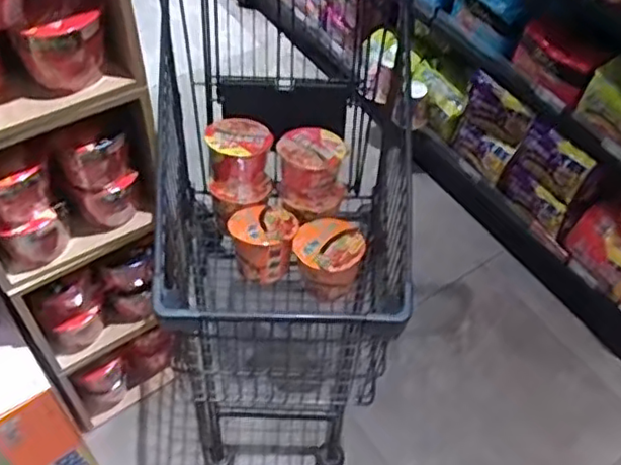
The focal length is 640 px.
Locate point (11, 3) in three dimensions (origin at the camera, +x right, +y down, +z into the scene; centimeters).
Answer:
(-35.6, -27.3, 76.4)

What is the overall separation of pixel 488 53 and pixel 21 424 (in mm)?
1342

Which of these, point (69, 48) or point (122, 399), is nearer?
point (69, 48)

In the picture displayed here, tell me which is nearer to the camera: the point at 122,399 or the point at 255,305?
the point at 255,305

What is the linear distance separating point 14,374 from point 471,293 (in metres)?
1.117

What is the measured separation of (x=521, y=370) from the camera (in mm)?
1605

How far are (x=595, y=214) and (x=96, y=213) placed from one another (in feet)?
3.608

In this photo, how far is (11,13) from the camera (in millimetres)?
770

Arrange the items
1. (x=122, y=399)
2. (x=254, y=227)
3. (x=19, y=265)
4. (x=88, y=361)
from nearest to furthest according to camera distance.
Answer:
(x=19, y=265)
(x=254, y=227)
(x=88, y=361)
(x=122, y=399)

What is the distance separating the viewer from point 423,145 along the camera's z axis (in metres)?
1.923

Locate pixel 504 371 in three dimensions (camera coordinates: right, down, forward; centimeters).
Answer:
(48.3, 34.7, 160.0)

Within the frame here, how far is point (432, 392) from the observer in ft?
5.027

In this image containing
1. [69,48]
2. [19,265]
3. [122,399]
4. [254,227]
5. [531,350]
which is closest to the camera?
[69,48]

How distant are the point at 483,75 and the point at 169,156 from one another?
83.5 centimetres

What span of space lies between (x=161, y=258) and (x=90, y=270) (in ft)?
1.101

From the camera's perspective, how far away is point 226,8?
2.335 meters

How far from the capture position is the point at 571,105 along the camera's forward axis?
1477 millimetres

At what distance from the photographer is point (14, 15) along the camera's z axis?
774mm

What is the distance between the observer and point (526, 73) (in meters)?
1.557

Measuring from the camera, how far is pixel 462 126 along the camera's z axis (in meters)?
1.794

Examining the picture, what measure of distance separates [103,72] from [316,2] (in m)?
1.431

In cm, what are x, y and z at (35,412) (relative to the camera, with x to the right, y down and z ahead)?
(-47.9, 31.5, 111.7)
